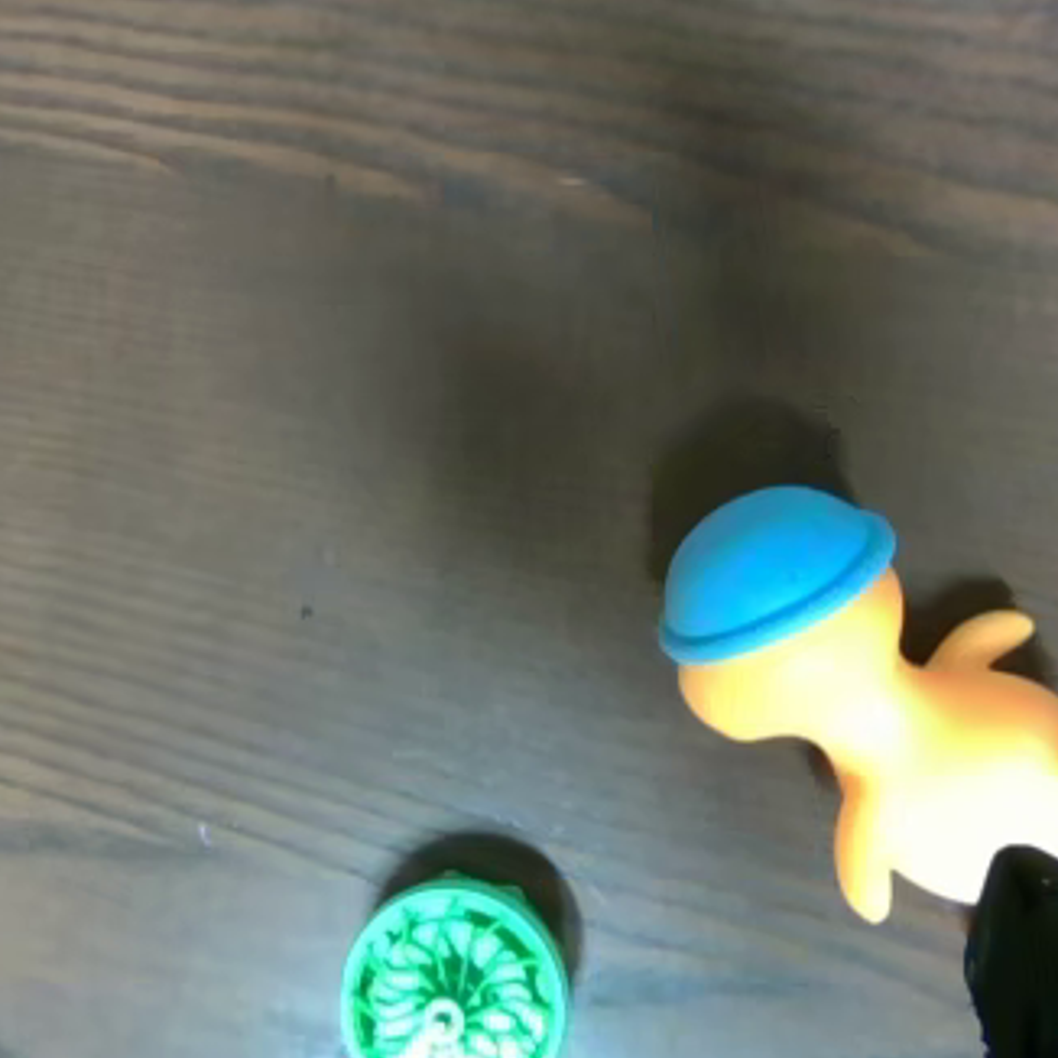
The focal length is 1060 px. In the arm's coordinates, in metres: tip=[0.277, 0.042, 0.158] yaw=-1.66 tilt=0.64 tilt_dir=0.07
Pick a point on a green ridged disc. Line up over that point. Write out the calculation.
Green ridged disc: at (452, 994)
Where the gripper would land: (528, 783)
Offset right in the image ≈ -0.015 m
Offset up in the image ≈ -0.044 m
Image right, in the arm's axes = (cos(yaw), sin(yaw)) = (cos(-1.66), sin(-1.66)) = (-0.089, -0.996)
Image up, in the arm's axes = (-sin(yaw), cos(yaw)) = (0.996, -0.089)
Move = offset right * image right + offset up * image up = -0.015 * (-0.089, -0.996) + (-0.044) * (0.996, -0.089) = (-0.042, 0.019) m
New position = tip + move = (0.277, 0.042) + (-0.042, 0.019) = (0.235, 0.061) m
Distance to move = sqrt((-0.042)^2 + 0.019^2) = 0.046 m
Lined up before the move (within 0.02 m)? 0.046 >= 0.02, so no
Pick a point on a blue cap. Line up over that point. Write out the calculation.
Blue cap: at (777, 569)
Where the gripper would land: (528, 783)
Offset right in the image ≈ 0.053 m
Offset up in the image ≈ 0.046 m
Image right, in the arm's axes = (cos(yaw), sin(yaw)) = (cos(-1.66), sin(-1.66)) = (-0.089, -0.996)
Image up, in the arm's axes = (-sin(yaw), cos(yaw)) = (0.996, -0.089)
Move = offset right * image right + offset up * image up = 0.053 * (-0.089, -0.996) + 0.046 * (0.996, -0.089) = (0.041, -0.057) m
New position = tip + move = (0.277, 0.042) + (0.041, -0.057) = (0.318, -0.015) m
Distance to move = sqrt(0.041^2 + (-0.057)^2) = 0.070 m
Lined up before the move (within 0.02 m)? 0.070 >= 0.02, so no
